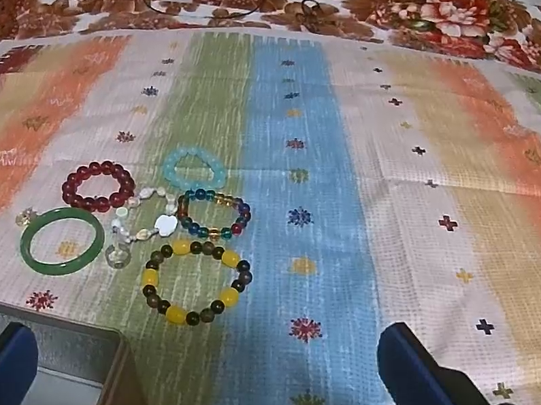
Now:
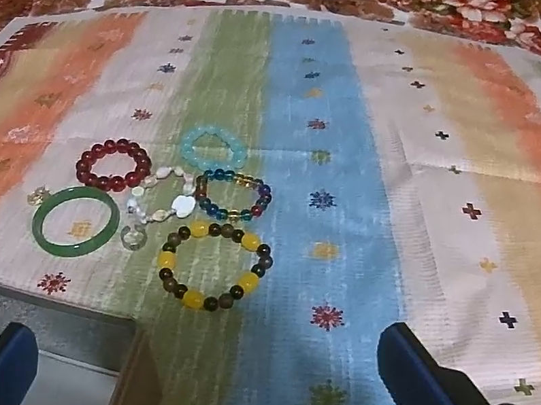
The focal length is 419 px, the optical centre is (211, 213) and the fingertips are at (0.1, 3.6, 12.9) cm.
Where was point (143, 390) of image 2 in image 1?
[128, 401]
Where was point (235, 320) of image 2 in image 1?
[217, 334]
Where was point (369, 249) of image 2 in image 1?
[347, 263]
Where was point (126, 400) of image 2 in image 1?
out of view
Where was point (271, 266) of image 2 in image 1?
[251, 281]
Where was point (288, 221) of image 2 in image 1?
[268, 239]
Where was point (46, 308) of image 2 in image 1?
[35, 323]
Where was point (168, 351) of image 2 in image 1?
[152, 365]
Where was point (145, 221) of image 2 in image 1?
[129, 240]
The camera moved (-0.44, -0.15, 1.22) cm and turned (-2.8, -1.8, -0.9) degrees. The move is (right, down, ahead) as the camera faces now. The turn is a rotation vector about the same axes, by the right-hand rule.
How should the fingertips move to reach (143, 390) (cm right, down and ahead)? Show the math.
In image 1: (128, 401)
Lens distortion: too large to triangulate
Estimated depth: about 19.0 cm
Right of the camera: about -3.3 cm
Down from the camera: about 8.7 cm
Offset = (right, down, depth) - fingertips = (-3.3, 8.7, 19.0) - (0.1, 3.6, 12.9) = (-3.4, 5.1, 6.1) cm
Between the fingers? no
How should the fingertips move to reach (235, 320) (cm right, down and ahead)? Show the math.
In image 1: (217, 334)
Lens distortion: small
Corrected for the turn = (217, 334) rotated by (2.8, 1.8, 0.9) degrees = (228, 312)
Disparity in y = 312 - 320 = -8 px, too small to triangulate
Estimated depth: about 26.6 cm
Right of the camera: about 1.6 cm
Down from the camera: about 7.0 cm
Offset = (right, down, depth) - fingertips = (1.6, 7.0, 26.6) - (0.1, 3.6, 12.9) = (1.5, 3.4, 13.7) cm
Between the fingers? no
